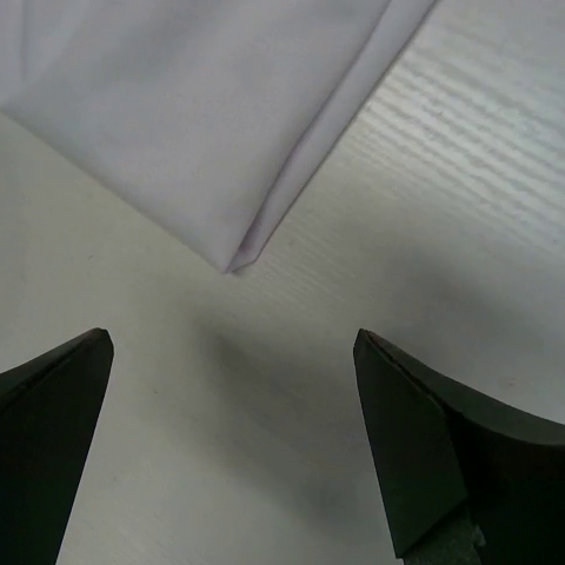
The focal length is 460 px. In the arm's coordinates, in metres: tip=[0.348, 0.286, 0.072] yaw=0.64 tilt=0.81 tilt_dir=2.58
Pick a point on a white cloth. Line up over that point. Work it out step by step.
White cloth: at (206, 108)
Where the gripper would land: (284, 309)
Gap right in the picture ≈ -0.036 m
Gap up in the picture ≈ 0.086 m
Picture right, in the arm's axes = (cos(yaw), sin(yaw)) = (cos(0.64), sin(0.64)) = (0.802, 0.597)
Picture up, in the arm's axes = (-sin(yaw), cos(yaw)) = (-0.597, 0.802)
Move = gap right · picture right + gap up · picture up = -0.036 · (0.802, 0.597) + 0.086 · (-0.597, 0.802) = (-0.080, 0.047) m
New position = tip + move = (0.348, 0.286) + (-0.080, 0.047) = (0.268, 0.333) m
Distance to move = √((-0.080)² + 0.047²) = 0.093 m
Lined up to begin with (within 0.02 m)? 0.093 ≥ 0.02, so no
